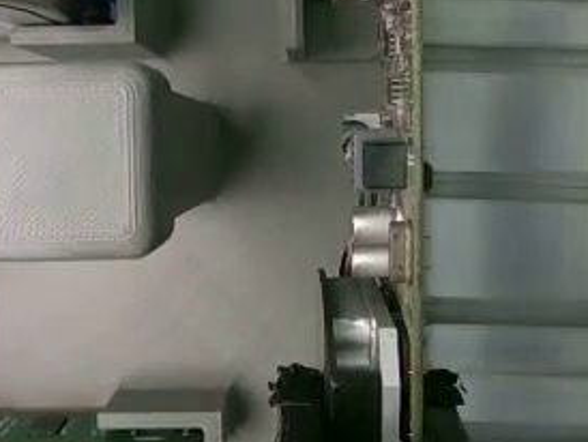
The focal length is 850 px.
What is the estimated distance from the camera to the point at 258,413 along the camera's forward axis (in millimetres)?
270

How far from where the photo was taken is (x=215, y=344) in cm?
26.8

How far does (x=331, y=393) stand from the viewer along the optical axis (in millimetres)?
134

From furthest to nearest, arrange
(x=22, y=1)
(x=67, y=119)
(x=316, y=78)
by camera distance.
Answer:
1. (x=316, y=78)
2. (x=22, y=1)
3. (x=67, y=119)

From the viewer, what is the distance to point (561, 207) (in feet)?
0.866

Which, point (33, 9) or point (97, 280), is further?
point (97, 280)

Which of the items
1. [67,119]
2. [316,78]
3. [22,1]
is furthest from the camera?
[316,78]

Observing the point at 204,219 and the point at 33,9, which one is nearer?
the point at 33,9

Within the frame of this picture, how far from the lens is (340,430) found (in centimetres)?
13.2

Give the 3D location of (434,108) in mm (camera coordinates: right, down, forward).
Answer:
(44, -36, 263)

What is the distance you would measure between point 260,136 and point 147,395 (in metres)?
0.086

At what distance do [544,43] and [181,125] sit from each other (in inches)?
5.69

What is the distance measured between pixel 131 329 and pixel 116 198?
0.154 m

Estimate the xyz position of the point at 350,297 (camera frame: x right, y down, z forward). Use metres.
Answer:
(0.010, 0.013, 0.145)

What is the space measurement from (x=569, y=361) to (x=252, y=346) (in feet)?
0.329

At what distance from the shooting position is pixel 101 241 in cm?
12.2

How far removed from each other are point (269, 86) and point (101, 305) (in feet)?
0.281

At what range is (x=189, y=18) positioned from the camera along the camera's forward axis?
0.845 feet

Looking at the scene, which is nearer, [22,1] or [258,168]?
[22,1]

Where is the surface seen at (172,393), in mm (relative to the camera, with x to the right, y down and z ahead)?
(-37, 52, 263)

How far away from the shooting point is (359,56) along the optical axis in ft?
0.826

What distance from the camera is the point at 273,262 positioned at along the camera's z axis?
265 mm
